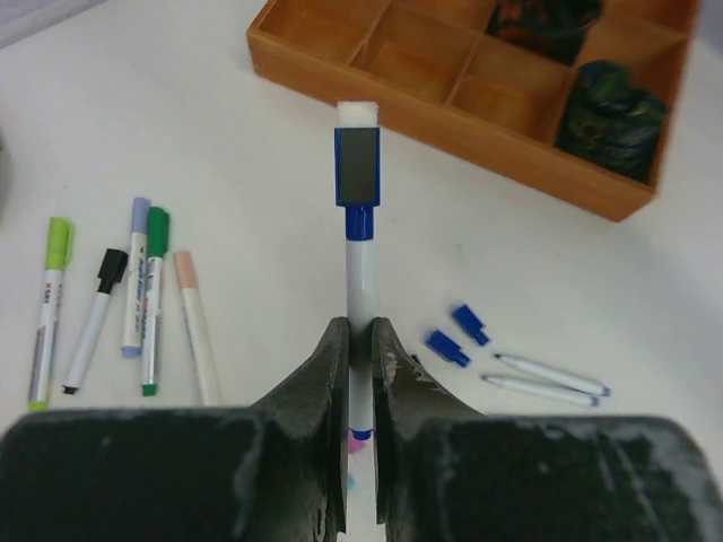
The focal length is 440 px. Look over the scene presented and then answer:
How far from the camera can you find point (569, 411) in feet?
1.053

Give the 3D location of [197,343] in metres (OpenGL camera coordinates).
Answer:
(-0.120, -0.052, -0.308)

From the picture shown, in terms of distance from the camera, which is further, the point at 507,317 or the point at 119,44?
the point at 119,44

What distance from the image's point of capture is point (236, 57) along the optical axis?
39.9 cm

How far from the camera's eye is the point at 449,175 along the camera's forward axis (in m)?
0.378

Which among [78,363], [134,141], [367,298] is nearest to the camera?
[367,298]

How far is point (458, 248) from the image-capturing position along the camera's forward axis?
356 mm

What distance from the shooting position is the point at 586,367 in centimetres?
33.4

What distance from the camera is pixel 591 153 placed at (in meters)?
0.341

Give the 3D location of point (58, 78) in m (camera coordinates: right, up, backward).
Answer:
(-0.267, 0.165, -0.374)

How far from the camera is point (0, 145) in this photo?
346mm

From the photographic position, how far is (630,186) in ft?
1.084

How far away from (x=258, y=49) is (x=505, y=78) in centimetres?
21.7

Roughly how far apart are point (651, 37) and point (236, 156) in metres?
0.381

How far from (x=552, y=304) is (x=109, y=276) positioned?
0.336m

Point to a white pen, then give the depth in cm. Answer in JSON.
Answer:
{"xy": [362, 282], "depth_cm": 13.8}

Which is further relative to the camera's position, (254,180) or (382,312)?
(254,180)

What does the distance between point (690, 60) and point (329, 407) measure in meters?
0.558
